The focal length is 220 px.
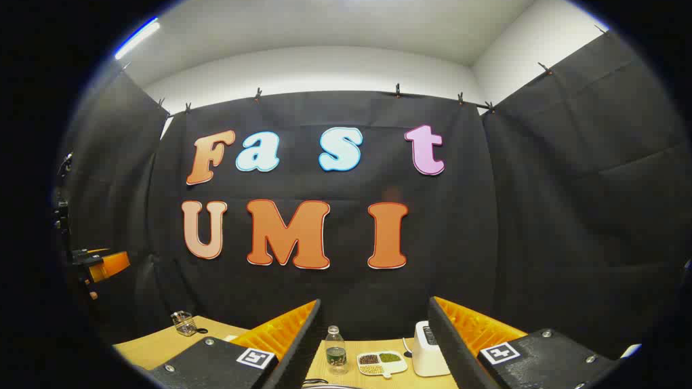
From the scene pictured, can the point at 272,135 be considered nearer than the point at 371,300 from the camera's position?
No

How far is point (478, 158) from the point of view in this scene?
0.978 m

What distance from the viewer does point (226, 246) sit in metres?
0.868

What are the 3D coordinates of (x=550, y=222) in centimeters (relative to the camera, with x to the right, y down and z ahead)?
(80.9, 11.3, 57.0)

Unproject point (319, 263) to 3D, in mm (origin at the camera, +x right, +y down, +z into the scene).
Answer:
(-116, 323, 860)

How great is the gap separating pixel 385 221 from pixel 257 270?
623 mm

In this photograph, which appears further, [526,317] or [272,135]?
[272,135]

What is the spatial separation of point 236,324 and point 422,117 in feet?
5.110

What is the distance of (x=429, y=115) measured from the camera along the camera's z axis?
107.1 cm

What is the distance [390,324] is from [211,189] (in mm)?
1133

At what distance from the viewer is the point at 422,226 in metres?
0.903

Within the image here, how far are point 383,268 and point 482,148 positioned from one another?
0.885 meters

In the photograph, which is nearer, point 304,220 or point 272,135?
point 304,220

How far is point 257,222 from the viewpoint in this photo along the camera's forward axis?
2.910ft

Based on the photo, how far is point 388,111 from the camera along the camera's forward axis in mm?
1082

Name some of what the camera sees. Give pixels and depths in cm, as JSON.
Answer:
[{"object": "small bottle", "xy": [335, 350], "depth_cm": 45.2}, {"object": "divided white tray", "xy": [381, 362], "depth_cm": 48.7}]

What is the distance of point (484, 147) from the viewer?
0.991 m

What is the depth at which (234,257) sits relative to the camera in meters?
0.856
